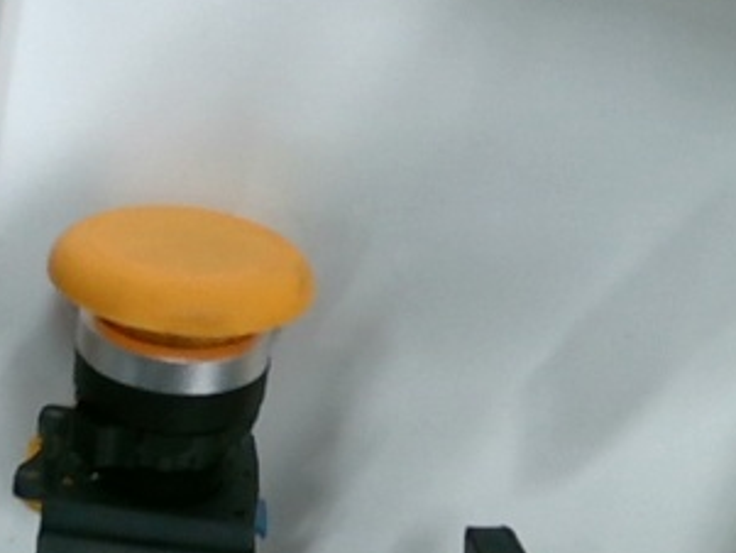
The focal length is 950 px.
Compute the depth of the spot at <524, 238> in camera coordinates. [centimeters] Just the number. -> 16.5
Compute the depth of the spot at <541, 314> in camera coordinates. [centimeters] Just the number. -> 17.1
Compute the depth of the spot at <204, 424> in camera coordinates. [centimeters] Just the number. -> 13.5
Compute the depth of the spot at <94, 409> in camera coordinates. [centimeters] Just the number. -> 13.5
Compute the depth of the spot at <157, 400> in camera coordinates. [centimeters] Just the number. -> 13.2
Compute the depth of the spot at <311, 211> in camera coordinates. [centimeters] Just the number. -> 15.5
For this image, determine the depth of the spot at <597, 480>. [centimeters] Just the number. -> 18.6
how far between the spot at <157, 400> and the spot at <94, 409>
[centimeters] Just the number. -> 1.1
